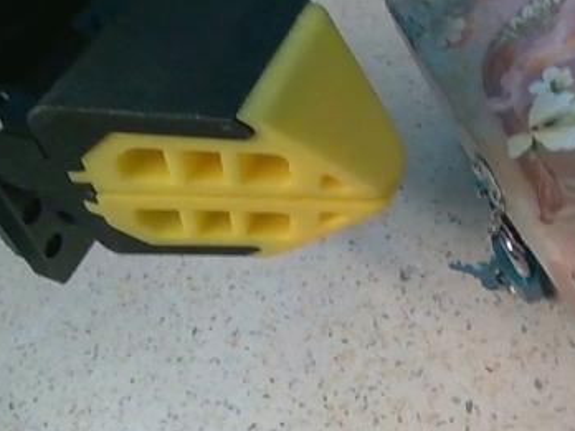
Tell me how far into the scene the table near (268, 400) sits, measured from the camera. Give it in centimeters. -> Its depth is about 28.1 centimeters.
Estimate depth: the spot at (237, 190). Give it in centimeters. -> About 13.7 centimeters.
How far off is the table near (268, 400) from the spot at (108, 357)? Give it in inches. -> They're about 4.6 inches apart.
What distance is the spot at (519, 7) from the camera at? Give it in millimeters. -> It's 217 millimeters away.
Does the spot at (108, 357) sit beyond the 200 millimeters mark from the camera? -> yep
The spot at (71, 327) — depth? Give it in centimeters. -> Roughly 39.4 centimeters.
